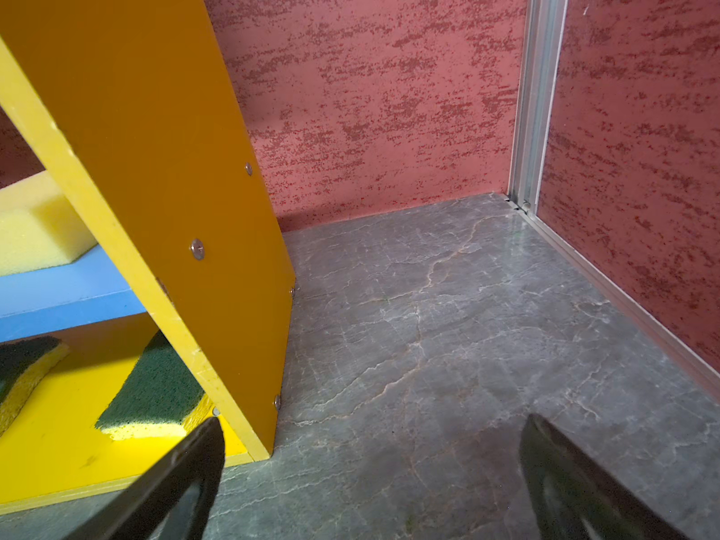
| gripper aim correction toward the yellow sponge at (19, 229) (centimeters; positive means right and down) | (-16.5, -3.8) |
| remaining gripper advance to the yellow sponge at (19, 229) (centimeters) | 7.0 |
